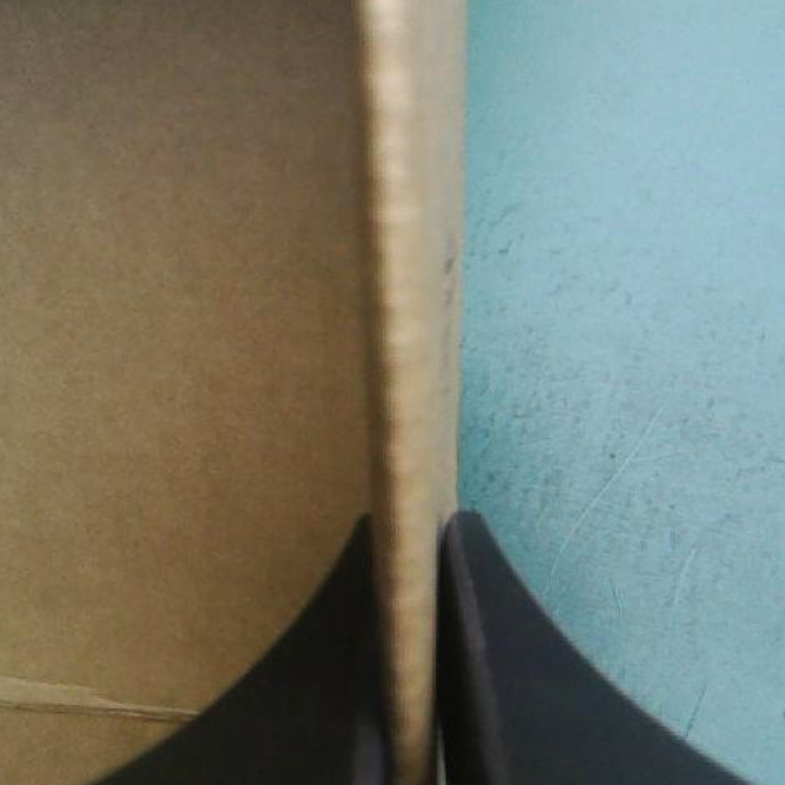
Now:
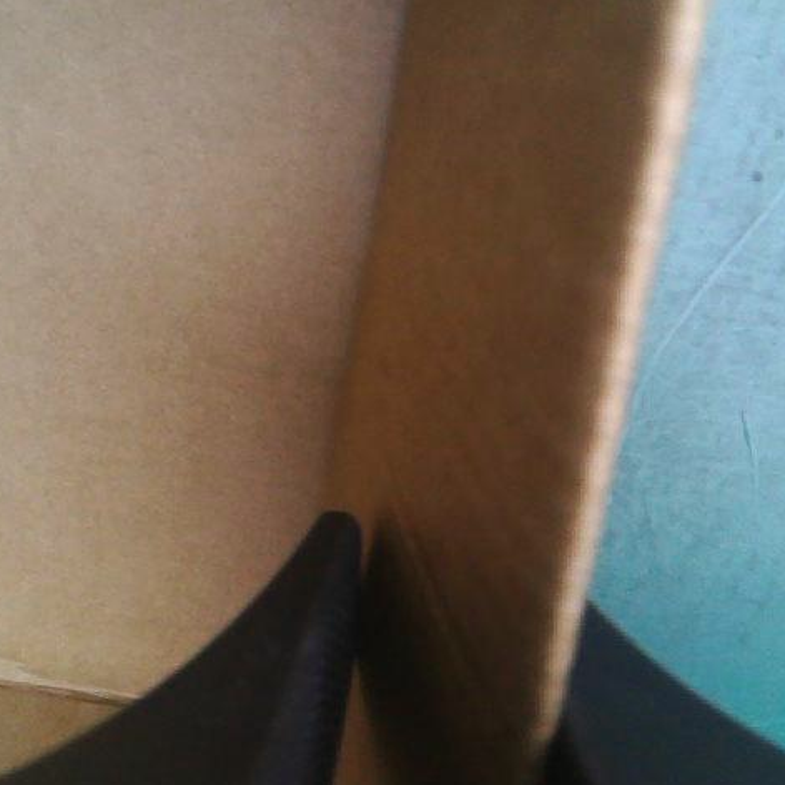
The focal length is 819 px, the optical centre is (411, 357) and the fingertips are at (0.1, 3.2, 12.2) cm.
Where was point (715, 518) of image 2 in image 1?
[600, 643]
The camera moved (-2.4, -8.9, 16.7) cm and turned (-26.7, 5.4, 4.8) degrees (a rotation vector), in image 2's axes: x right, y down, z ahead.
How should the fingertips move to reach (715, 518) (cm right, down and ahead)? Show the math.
Match in image 1: (600, 643)
Lens distortion: small
With the camera's turn undone = (600, 643) rotated by (26.7, -5.4, -4.8) degrees = (519, 236)
Parallax in y = 236 − 518 = -282 px
Pixels from centre = 236 − 357 = -121 px
Depth = (focal length × move down − pixels from centre × move ahead) / parallax = (819 × (-8.9) − (-121) × 16.7) / (-282) = (-7289.1 − (-2020.7)) / (-282) = -5268.4 / (-282) = 18.7 cm
Right of the camera = (x − centre x) × depth / focal length = (715 − 411) × 18.7 / 819 = 6.9 cm
Down from the camera = (y − centre y) × depth / focal length = (518 − 357) × 18.7 / 819 = 3.7 cm
Offset = (right, down, depth) − fingertips = (6.9, 3.7, 18.7) − (0.1, 3.2, 12.2) = (6.8, 0.5, 6.5) cm
Between the fingers? no
